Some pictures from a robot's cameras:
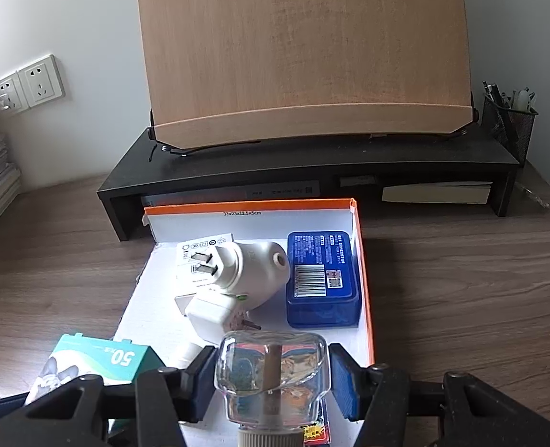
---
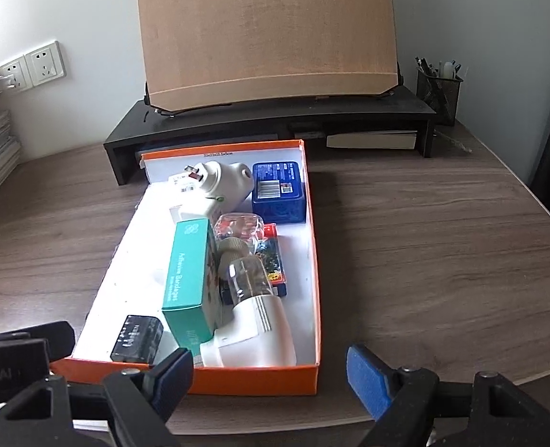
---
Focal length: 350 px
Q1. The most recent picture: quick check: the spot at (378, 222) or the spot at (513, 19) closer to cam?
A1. spot at (378, 222)

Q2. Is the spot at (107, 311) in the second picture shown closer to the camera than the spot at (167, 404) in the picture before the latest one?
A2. Nope

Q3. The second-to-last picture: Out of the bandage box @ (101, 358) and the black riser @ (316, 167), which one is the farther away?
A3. black riser

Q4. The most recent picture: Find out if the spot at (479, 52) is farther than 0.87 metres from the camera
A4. Nope

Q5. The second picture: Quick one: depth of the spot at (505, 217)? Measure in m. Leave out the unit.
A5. 0.401

